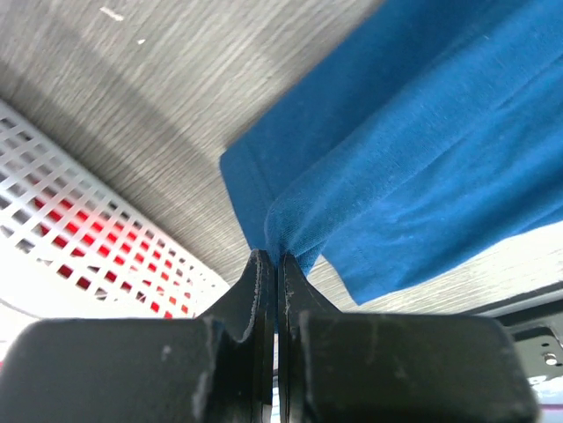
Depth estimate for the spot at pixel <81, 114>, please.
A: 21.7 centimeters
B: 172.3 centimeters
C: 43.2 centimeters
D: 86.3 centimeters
A: 21.7 centimeters

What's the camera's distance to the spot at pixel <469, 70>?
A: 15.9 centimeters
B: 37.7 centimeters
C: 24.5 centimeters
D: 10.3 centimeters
A: 15.9 centimeters

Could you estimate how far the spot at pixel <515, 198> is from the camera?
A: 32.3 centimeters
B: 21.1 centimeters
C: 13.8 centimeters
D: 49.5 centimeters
B: 21.1 centimeters

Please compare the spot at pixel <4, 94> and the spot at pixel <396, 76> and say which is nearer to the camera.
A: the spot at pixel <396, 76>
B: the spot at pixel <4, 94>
A: the spot at pixel <396, 76>

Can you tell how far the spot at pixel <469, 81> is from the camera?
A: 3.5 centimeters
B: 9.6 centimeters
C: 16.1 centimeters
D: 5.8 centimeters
C: 16.1 centimeters

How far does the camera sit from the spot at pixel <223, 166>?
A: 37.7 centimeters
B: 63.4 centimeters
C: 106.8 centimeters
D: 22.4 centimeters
D: 22.4 centimeters

